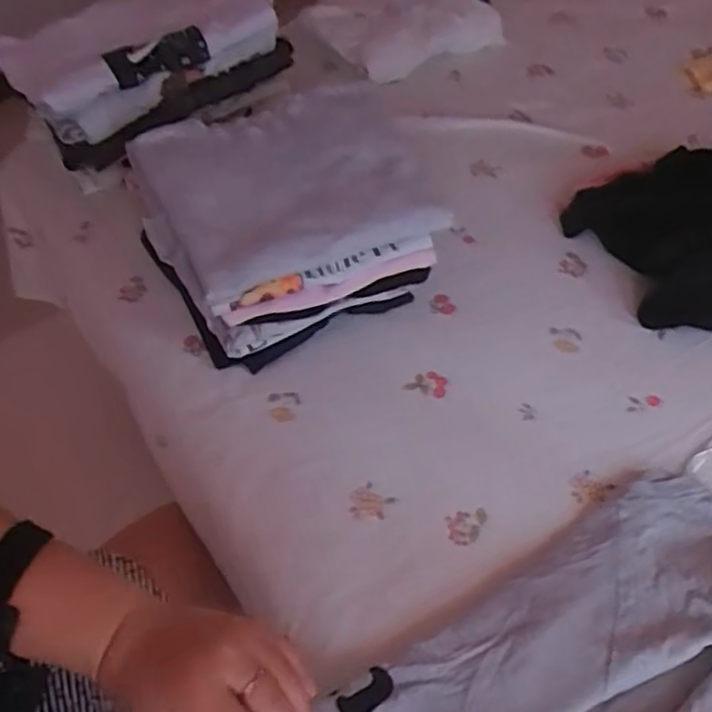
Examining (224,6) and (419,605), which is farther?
(224,6)

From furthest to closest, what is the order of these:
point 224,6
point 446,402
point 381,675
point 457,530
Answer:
1. point 224,6
2. point 446,402
3. point 457,530
4. point 381,675

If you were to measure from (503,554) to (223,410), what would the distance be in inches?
10.62

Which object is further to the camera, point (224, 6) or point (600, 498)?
point (224, 6)

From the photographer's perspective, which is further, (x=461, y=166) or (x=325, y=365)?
(x=461, y=166)

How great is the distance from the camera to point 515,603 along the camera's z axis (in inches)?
19.02

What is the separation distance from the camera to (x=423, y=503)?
556 mm

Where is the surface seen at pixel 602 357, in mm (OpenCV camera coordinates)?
(232, 2, 641)

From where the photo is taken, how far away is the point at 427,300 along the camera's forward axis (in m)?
0.687

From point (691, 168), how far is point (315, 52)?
0.537 m

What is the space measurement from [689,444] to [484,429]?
0.572ft

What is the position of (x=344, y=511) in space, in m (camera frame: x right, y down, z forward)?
(-0.009, 0.125, 0.555)

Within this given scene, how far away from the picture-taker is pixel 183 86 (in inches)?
31.03

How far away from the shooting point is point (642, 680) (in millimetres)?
442

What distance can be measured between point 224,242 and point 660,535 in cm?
41.4

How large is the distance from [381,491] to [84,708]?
26.2 centimetres

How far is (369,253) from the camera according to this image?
24.51 inches

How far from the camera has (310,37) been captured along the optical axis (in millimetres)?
976

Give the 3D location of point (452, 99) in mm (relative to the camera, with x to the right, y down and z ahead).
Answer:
(124, -323, 883)

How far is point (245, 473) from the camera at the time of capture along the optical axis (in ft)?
1.905

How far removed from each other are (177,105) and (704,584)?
28.39 inches

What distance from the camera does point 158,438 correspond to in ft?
2.065

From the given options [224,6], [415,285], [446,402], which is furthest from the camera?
[224,6]
